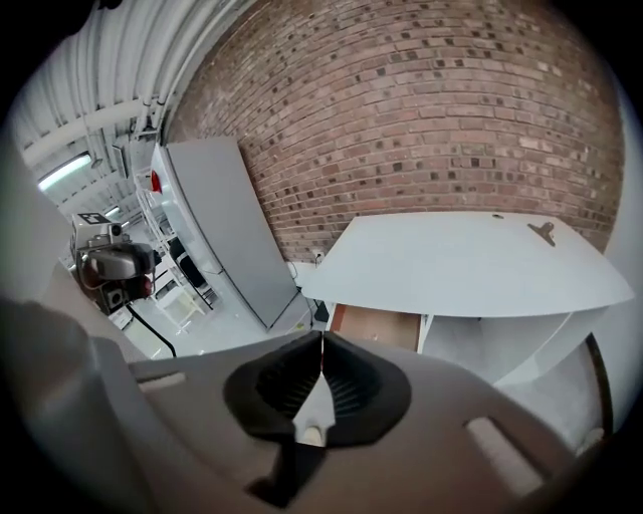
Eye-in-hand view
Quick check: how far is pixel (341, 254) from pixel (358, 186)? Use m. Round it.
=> approximately 0.46 m
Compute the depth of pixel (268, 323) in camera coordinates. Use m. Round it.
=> approximately 1.20 m
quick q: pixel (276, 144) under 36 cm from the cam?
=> no
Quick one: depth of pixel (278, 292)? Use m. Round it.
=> approximately 1.32 m
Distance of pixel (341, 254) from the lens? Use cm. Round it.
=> approximately 54 cm
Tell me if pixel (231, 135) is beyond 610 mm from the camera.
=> yes
